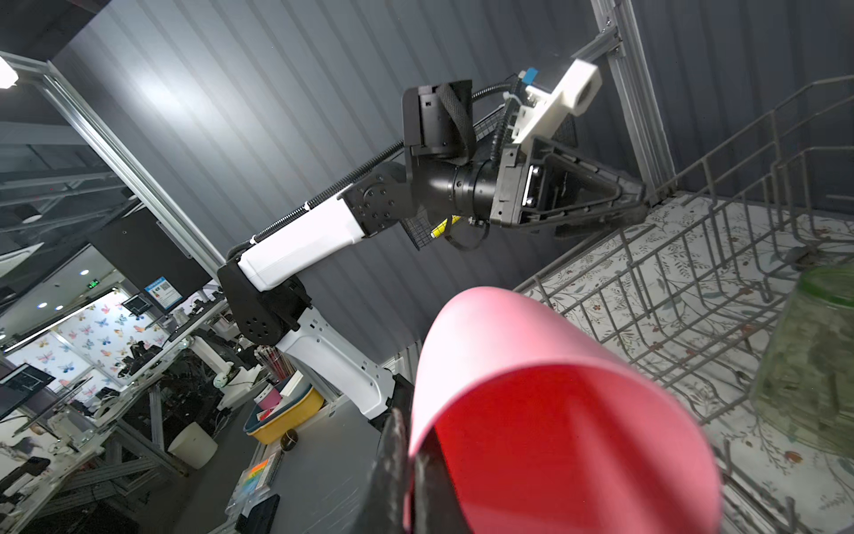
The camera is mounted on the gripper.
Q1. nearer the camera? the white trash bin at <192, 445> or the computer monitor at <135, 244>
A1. the computer monitor

